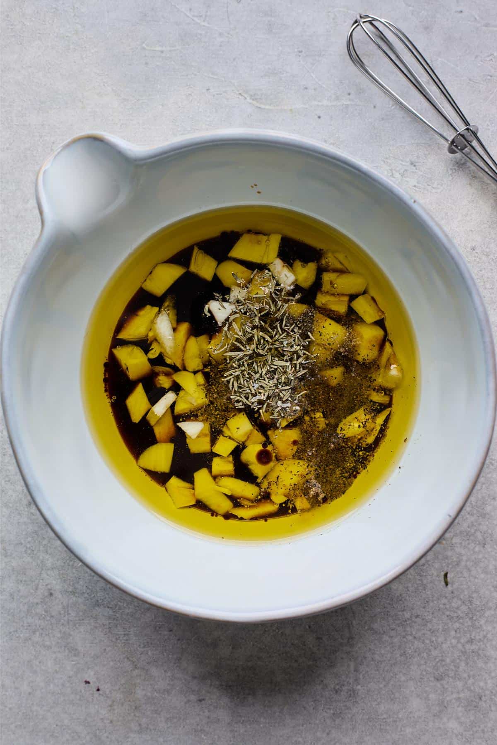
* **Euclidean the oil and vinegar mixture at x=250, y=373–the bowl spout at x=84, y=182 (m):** 0.112
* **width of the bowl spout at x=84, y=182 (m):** 0.039
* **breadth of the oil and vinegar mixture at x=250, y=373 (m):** 0.153
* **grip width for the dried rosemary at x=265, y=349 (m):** 0.043
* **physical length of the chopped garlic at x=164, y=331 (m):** 0.021
